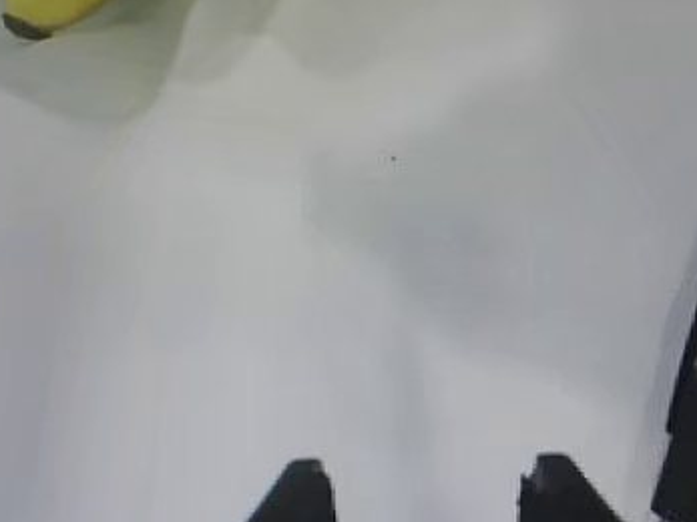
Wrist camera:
In terms of distance to the camera, between pixel column 615, row 414 and pixel column 207, row 324 the larger belongs to pixel column 207, row 324.
The z-distance from the camera to pixel column 155, row 79 is 239 millimetres.
Along the camera's viewing axis, pixel column 135, row 378 is 299 millimetres out.
In this image, the depth of pixel column 189, row 510 is roughly 282 millimetres.
In this image, the depth of pixel column 219, row 494 is roughly 277 millimetres.
